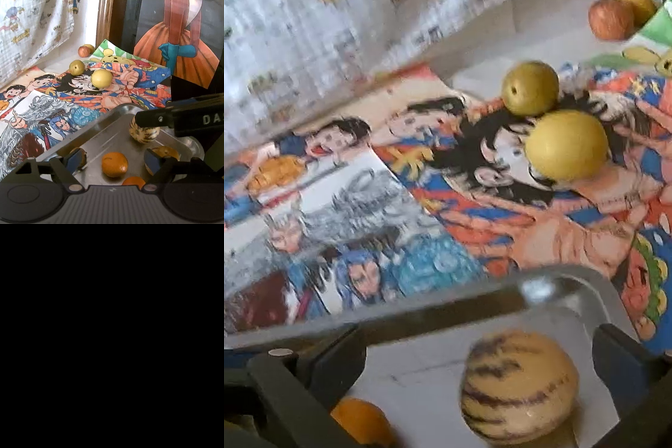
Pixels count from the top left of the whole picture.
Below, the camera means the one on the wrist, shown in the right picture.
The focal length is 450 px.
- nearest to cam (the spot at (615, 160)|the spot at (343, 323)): spot at (343, 323)
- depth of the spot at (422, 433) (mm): 211
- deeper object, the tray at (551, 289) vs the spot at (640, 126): spot at (640, 126)
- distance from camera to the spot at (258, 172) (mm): 490
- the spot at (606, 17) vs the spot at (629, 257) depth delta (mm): 269
